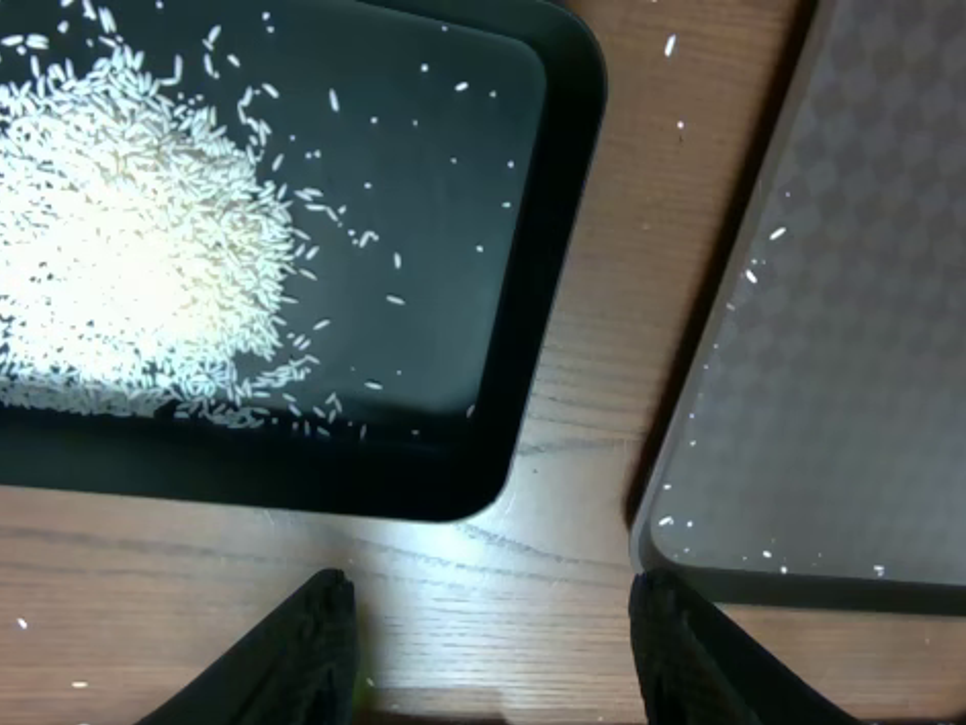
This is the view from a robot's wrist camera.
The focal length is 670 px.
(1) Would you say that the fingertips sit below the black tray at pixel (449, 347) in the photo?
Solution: yes
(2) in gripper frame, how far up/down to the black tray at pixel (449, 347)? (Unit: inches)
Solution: 1.6 in down
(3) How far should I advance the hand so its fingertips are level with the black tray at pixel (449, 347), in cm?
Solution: 17.8 cm
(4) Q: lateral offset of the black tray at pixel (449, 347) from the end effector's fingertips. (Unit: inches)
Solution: 0.6 in left
